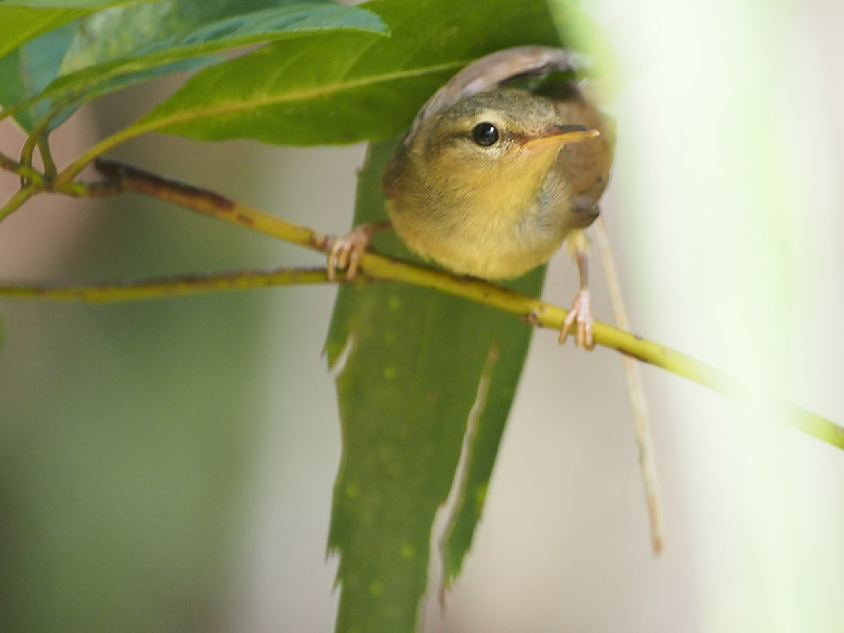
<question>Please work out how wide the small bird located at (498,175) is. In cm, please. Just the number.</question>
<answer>5.2</answer>
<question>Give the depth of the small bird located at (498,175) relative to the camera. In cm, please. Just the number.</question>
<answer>20.1</answer>
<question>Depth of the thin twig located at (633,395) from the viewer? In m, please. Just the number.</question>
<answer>0.209</answer>
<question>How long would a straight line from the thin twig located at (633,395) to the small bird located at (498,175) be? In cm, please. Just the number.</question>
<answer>4.7</answer>
